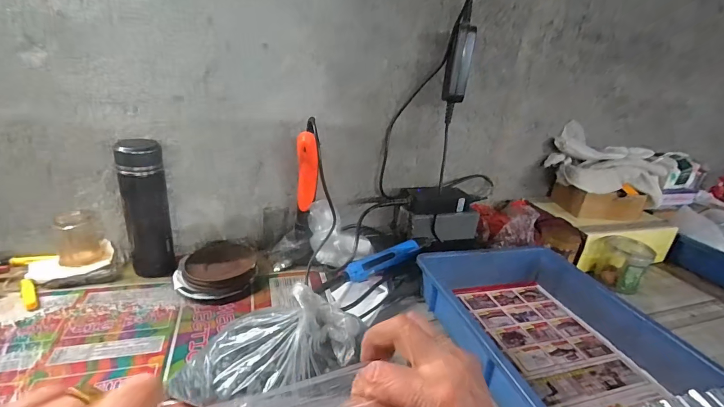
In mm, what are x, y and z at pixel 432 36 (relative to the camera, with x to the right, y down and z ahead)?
(136, -321, 686)

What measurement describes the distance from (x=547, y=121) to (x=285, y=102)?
0.629 meters

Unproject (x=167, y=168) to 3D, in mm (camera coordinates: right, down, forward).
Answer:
(-341, -62, 625)

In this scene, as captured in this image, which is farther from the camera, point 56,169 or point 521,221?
point 521,221

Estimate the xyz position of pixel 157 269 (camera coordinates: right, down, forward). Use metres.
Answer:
(-0.353, 0.113, 0.617)

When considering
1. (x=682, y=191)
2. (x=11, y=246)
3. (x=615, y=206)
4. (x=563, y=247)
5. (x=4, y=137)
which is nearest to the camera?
(x=4, y=137)

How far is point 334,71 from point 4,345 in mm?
613

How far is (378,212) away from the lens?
2.645 feet

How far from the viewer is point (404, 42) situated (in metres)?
0.671

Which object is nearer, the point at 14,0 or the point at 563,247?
the point at 14,0

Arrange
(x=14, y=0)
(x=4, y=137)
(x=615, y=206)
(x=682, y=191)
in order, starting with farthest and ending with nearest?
(x=682, y=191), (x=615, y=206), (x=4, y=137), (x=14, y=0)

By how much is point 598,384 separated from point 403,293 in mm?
305

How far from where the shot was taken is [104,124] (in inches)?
22.42

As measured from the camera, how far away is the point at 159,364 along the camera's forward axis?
455 mm

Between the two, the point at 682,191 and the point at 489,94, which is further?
the point at 682,191

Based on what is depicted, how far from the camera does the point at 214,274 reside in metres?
0.597

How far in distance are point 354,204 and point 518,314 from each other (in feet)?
1.243

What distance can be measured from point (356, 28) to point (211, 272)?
0.493 metres

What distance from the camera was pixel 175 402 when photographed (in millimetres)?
408

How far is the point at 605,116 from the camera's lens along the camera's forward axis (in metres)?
0.904

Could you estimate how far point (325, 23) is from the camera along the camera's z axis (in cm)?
60.5

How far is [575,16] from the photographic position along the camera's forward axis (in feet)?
2.458

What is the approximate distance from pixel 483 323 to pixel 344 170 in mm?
380
